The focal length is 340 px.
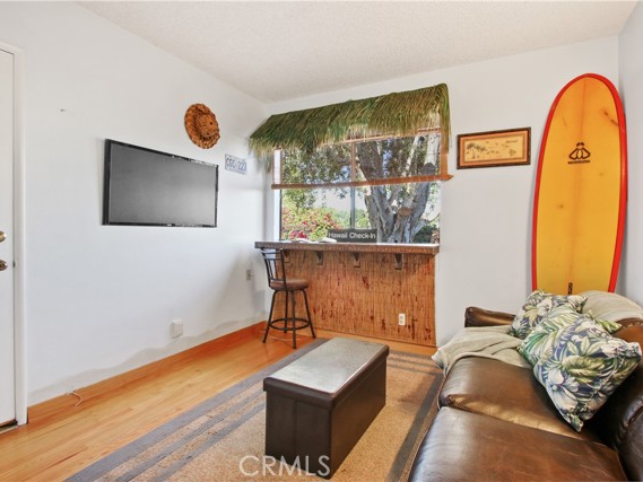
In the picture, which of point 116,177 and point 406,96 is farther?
point 406,96

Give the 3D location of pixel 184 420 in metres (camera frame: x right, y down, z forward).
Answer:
(-0.83, 1.09, 2.11)

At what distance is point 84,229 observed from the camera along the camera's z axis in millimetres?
2435

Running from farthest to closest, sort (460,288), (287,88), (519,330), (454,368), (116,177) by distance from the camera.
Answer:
(287,88) → (460,288) → (116,177) → (519,330) → (454,368)

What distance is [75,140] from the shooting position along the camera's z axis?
2.38 meters

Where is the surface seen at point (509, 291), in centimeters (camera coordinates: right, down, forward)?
(166, 45, 293)

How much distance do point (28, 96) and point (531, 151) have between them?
3.65 meters

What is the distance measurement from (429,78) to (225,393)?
3274 millimetres

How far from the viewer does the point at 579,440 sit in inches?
46.2

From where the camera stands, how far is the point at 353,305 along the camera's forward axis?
3.64 metres

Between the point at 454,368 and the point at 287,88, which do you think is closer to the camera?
the point at 454,368

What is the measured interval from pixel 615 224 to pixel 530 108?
3.80 feet

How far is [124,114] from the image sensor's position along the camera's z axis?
2675mm

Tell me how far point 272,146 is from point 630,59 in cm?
314

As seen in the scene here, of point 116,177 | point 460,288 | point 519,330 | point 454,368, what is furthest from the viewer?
point 460,288

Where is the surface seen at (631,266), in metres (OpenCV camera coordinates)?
(2.20, 0.18, 2.31)

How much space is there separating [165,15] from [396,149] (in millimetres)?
2212

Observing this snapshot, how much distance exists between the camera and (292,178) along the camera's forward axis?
13.2ft

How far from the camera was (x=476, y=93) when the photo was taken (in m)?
3.04

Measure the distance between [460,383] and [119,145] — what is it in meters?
2.78

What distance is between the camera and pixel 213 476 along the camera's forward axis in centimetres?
161

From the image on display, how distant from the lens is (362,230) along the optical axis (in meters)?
3.54

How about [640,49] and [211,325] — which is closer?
[640,49]
